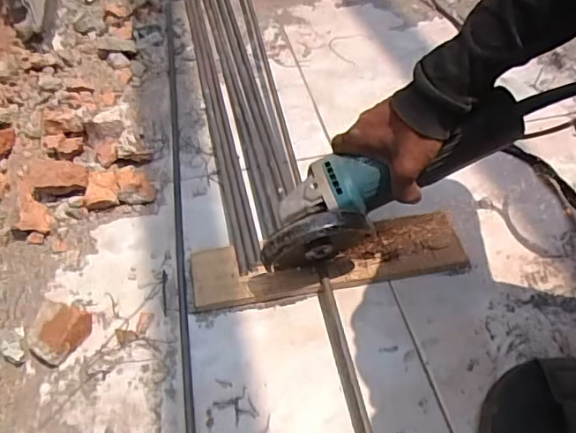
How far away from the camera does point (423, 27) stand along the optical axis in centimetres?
88.0

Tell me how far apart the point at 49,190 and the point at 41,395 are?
9.57 inches

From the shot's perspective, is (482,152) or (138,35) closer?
(482,152)

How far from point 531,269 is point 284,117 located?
0.366 meters

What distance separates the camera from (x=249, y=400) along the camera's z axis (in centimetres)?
48.8

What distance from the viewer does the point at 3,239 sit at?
61.1cm

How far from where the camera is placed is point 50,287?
56.5 cm

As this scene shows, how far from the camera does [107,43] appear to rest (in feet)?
2.690

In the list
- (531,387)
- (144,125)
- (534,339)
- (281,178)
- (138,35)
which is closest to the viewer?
(531,387)

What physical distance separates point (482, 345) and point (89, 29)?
751 millimetres

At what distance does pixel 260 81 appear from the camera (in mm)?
791

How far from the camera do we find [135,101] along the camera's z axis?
76.0 centimetres

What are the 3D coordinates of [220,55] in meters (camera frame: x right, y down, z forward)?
(-0.107, -0.254, 0.840)

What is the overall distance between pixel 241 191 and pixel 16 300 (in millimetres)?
273

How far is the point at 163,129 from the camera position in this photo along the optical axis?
72.8cm

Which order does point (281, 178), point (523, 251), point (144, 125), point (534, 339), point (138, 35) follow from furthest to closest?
point (138, 35), point (144, 125), point (281, 178), point (523, 251), point (534, 339)

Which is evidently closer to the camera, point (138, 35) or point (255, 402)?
point (255, 402)

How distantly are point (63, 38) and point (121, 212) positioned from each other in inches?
14.82

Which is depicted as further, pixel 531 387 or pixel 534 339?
pixel 534 339

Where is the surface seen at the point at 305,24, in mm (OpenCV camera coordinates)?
(29, -318, 885)

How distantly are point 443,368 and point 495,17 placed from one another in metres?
0.309

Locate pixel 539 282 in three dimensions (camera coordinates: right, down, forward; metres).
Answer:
(0.263, 0.069, 0.561)

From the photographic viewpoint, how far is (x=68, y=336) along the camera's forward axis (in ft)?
1.635
